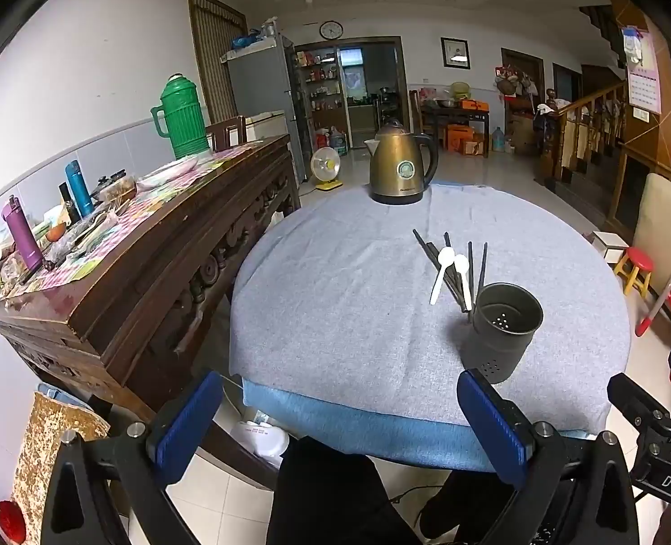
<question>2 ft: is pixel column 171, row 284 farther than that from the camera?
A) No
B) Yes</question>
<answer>A</answer>
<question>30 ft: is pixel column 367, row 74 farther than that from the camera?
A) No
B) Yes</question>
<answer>A</answer>
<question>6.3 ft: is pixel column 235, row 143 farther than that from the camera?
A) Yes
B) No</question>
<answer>B</answer>
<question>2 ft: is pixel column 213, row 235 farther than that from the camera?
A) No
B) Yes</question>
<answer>A</answer>
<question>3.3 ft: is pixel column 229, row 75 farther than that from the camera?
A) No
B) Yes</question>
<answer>B</answer>
